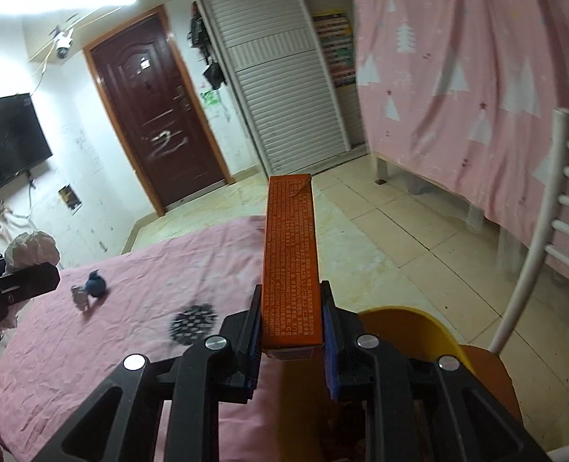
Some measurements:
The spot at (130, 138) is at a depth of 2.245 m.
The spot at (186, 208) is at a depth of 2.596 m.
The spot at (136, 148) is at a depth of 2.310 m.
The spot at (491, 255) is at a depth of 0.975 m.
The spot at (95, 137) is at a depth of 2.059 m.
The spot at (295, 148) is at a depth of 2.122 m.
